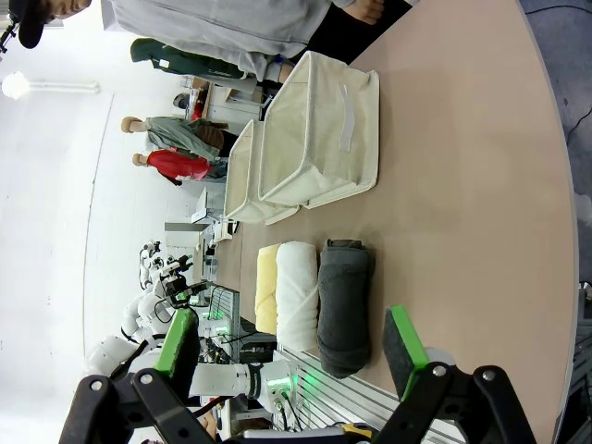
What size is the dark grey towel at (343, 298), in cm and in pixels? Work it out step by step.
Actual size ≈ 21.1 cm
Edge pixels: (343, 240), (343, 376)
Size in pixels = 376 - 240 = 136 px
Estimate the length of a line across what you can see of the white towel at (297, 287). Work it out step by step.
Actual size ≈ 21.3 cm
Edge pixels: (297, 241), (297, 350)
Size in pixels = 350 - 241 = 109 px
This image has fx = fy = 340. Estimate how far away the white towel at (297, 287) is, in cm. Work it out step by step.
Distance = focal length · actual size / size in pixels = 340 · 21.3 / 109 = 66.4 cm
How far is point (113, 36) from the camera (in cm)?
378.4
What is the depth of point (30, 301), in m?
4.055
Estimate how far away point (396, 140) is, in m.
0.489
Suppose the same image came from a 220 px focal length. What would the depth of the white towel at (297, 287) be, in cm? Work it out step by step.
Distance = focal length · actual size / size in pixels = 220 · 21.3 / 109 = 43.0 cm
